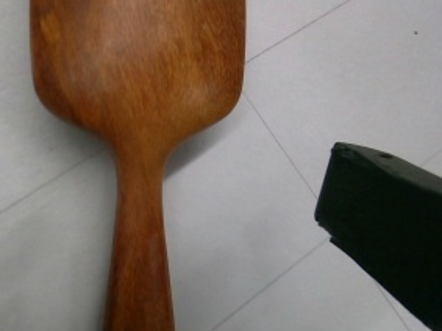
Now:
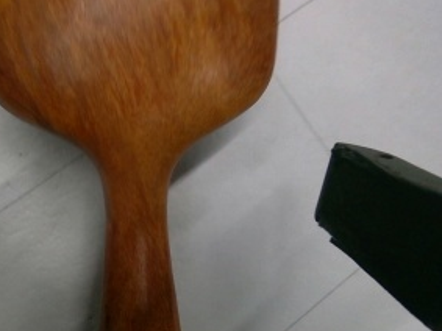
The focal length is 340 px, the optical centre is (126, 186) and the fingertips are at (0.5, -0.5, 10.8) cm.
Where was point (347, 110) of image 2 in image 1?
[304, 127]
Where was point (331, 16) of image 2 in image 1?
[290, 57]
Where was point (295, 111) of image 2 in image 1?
[263, 126]
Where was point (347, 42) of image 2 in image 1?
[303, 76]
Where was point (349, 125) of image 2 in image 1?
[305, 139]
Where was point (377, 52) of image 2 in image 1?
[326, 84]
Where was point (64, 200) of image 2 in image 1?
[84, 186]
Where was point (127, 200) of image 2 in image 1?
[133, 178]
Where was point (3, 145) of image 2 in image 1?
[38, 142]
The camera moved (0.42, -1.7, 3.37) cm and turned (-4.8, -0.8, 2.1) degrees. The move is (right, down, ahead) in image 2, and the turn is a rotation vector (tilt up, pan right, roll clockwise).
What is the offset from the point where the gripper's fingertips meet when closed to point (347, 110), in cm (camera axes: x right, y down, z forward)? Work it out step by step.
Match in image 1: (304, 127)
Lens distortion: small
Without the rotation = (304, 127) rotated by (4.8, 0.8, -2.1) degrees = (311, 90)
Parallax in x = 311 - 347 = -36 px
Pixels from centre = 311 - 126 = 185 px
Depth = (focal length · move right - pixels from centre · move ahead) / parallax = (340 · 0.42 - 185 · 3.37) / (-36) = (142.8 - 623.45) / (-36) = -480.65 / (-36) = 13.4 cm
Right of the camera = (x - centre x) · depth / focal length = (347 - 126) · 13.4 / 340 = 8.7 cm
Down from the camera = (y - centre y) · depth / focal length = (110 - 186) · 13.4 / 340 = -3.0 cm
From the fingertips = (right, down, depth) - fingertips = (8.7, -3.0, 13.4) - (0.5, -0.5, 10.8) = (8.2, -2.5, 2.6) cm
Between the fingers? no
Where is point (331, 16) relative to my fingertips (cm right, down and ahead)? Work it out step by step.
Match in image 1: (290, 57)
Lens distortion: small
Without the rotation = (290, 57) rotated by (4.8, 0.8, -2.1) degrees = (297, 16)
Parallax in x = 297 - 331 = -34 px
Pixels from centre = 297 - 126 = 171 px
Depth = (focal length · move right - pixels from centre · move ahead) / parallax = (340 · 0.42 - 171 · 3.37) / (-34) = (142.8 - 576.27) / (-34) = -433.47 / (-34) = 12.7 cm
Right of the camera ≈ 7.8 cm
Down from the camera ≈ -6.4 cm
From the fingertips = (right, down, depth) - fingertips = (7.8, -6.4, 12.7) - (0.5, -0.5, 10.8) = (7.3, -5.9, 1.9) cm
Between the fingers? no
